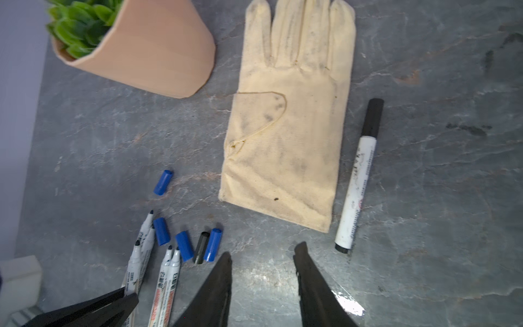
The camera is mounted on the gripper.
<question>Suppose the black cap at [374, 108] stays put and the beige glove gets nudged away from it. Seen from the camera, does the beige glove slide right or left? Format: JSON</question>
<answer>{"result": "left"}</answer>
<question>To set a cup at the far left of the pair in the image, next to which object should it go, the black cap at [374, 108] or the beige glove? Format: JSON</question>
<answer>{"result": "the beige glove"}</answer>
